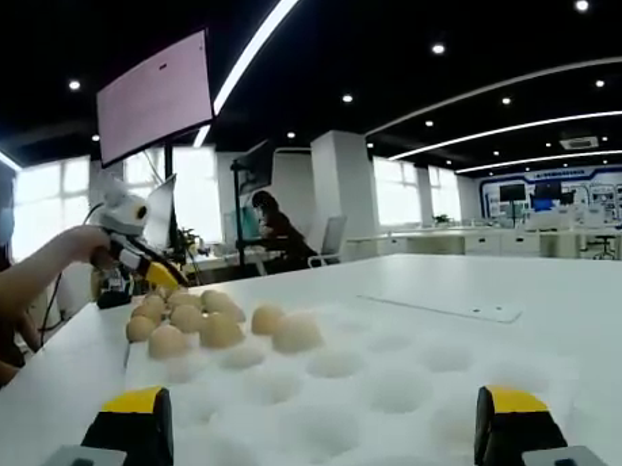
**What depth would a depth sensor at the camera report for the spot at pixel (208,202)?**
4.78 metres

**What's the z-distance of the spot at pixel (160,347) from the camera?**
0.20 metres

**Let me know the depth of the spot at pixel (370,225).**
4.83 metres

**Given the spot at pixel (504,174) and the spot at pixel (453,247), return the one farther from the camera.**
the spot at pixel (504,174)

